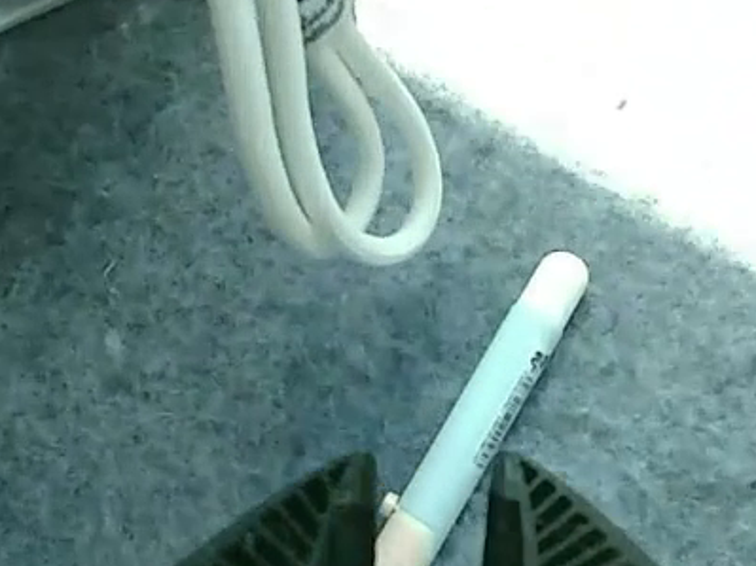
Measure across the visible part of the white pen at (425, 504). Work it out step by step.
True span ≈ 1.2 cm
Endpoints: (403, 492), (454, 521)
Apparent span = √((454 − 403)² + (521 − 492)²) = 59 px
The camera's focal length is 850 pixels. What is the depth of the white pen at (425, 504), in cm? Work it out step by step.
Distance = focal length × true span / apparent span = 850 × 1.2 / 59 = 17.3 cm
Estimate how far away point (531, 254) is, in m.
0.190
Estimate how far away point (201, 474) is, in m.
0.198
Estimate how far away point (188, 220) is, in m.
0.215
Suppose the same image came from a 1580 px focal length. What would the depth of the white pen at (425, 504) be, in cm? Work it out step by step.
Distance = focal length × true span / apparent span = 1580 × 1.2 / 59 = 32.1 cm
